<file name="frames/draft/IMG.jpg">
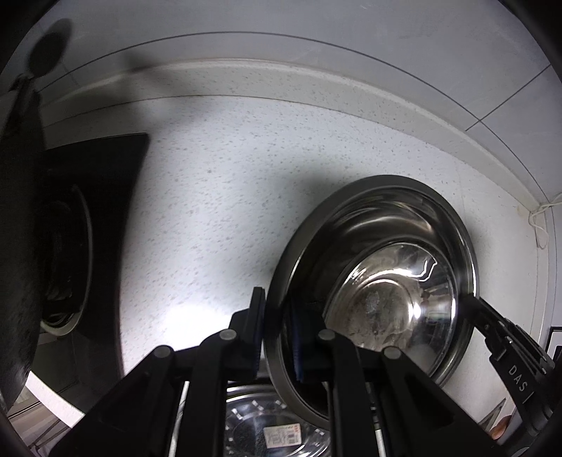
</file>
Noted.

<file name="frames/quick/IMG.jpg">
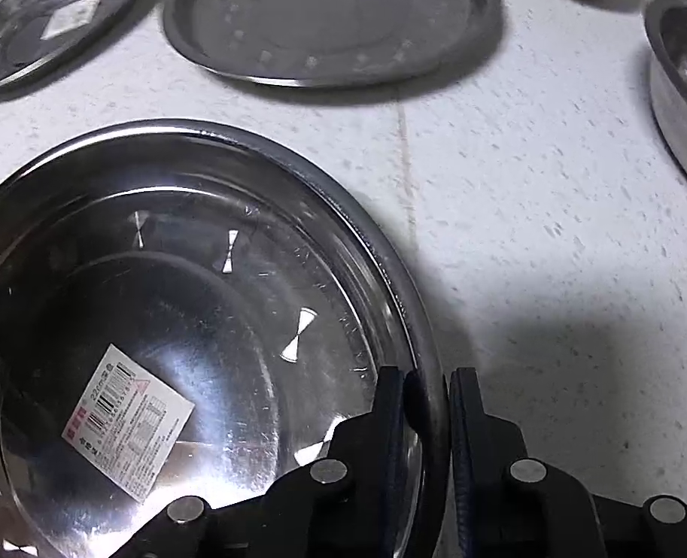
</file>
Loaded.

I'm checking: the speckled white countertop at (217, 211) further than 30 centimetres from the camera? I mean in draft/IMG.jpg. no
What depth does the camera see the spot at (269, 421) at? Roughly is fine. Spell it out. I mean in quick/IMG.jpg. thirteen centimetres
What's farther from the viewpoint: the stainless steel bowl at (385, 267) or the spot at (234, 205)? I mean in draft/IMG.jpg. the spot at (234, 205)
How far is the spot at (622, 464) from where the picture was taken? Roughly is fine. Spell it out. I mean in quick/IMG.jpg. thirteen centimetres
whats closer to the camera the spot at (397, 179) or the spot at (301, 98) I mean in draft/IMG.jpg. the spot at (397, 179)
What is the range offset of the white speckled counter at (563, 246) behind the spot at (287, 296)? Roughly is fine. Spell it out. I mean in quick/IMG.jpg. two centimetres
